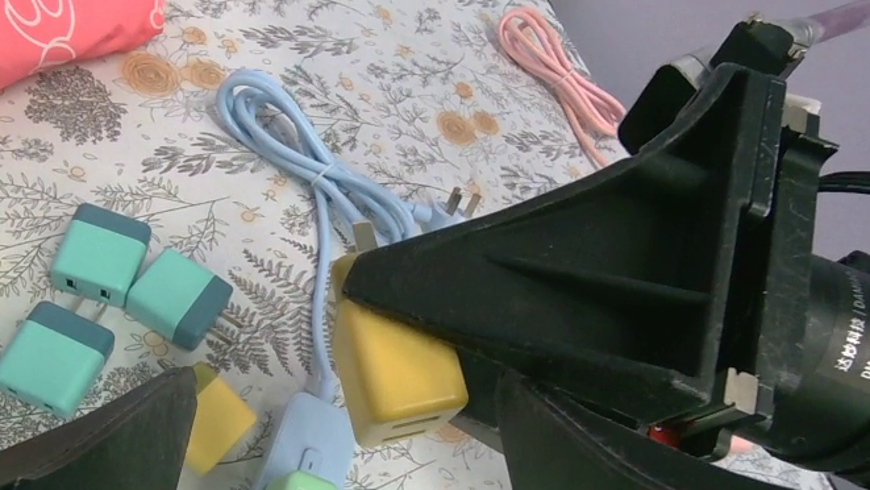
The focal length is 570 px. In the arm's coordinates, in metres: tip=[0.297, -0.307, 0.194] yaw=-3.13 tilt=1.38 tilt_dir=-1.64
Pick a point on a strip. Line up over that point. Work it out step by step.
Strip: pixel (306, 443)
Spot straight below the gripper: (347, 381)
Gap right in the image ≈ 0.043 m, after correcting for the viewing angle (in raw pixels, the point is left of the landing spot)
Gap up in the image ≈ 0.026 m, after correcting for the viewing angle (in raw pixels, the point is below the landing spot)
Image right, in the arm's axes = (cos(yaw), sin(yaw)) = (cos(-3.13), sin(-3.13)) = (-1.000, -0.012)
Image up, in the arm's axes = (-sin(yaw), cos(yaw)) = (0.012, -1.000)
Move = gap right × image right + gap up × image up = 0.043 × (-1.000, -0.012) + 0.026 × (0.012, -1.000) = (-0.043, -0.027) m
New position = tip + move = (0.297, -0.307) + (-0.043, -0.027) = (0.254, -0.334) m
Distance to move = √((-0.043)² + (-0.027)²) = 0.051 m
Lined up already (within 0.02 m)? 0.051 ≥ 0.02, so no
